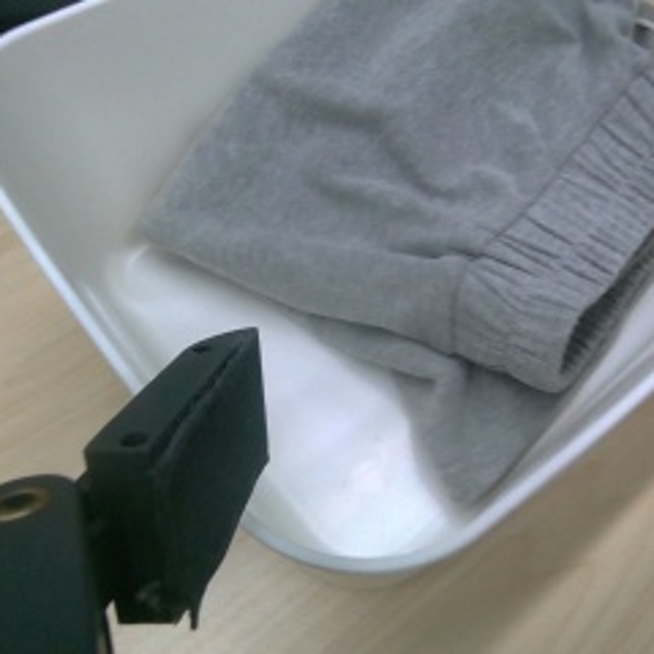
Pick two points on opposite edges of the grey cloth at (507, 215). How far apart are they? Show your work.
True size ~ 16.8 cm
Edge pixels: (294, 33), (623, 315)
Size in pixels = sqrt((623 - 294)**2 + (315 - 33)**2) = 433 px
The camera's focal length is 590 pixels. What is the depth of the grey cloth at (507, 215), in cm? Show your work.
Distance = focal length * true size / size in pixels = 590 * 16.8 / 433 = 22.9 cm
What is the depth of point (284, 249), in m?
0.222
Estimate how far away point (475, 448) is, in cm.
22.0
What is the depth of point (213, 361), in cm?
8.6
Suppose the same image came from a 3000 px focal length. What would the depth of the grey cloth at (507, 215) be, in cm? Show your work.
Distance = focal length * true size / size in pixels = 3000 * 16.8 / 433 = 116.4 cm
